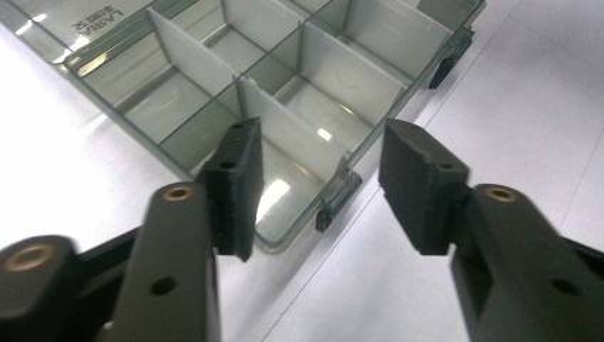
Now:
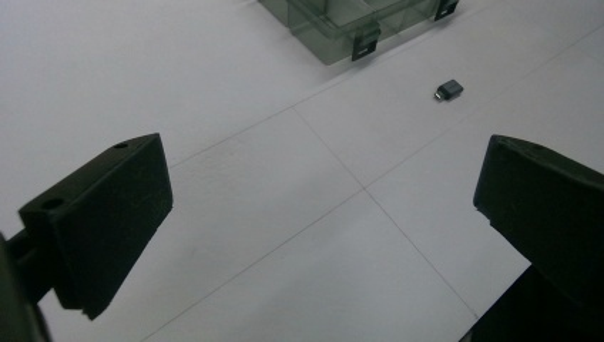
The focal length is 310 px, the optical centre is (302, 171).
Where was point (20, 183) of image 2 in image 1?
out of view
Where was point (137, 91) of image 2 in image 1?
out of view
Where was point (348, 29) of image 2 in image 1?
[302, 220]
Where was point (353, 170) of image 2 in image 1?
out of view
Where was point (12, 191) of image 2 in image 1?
out of view
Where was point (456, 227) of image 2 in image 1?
out of view
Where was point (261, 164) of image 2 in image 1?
out of view
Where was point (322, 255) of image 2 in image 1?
out of view
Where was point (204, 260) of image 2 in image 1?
out of view
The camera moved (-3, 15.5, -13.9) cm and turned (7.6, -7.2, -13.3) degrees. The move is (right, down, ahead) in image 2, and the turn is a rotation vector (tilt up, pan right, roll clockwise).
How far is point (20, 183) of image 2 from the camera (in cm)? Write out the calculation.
In image 1: out of view, so can't triangulate
Estimated depth ≈ 20.9 cm
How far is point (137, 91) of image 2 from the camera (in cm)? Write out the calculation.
In image 1: out of view, so can't triangulate
Estimated depth ≈ 25.7 cm
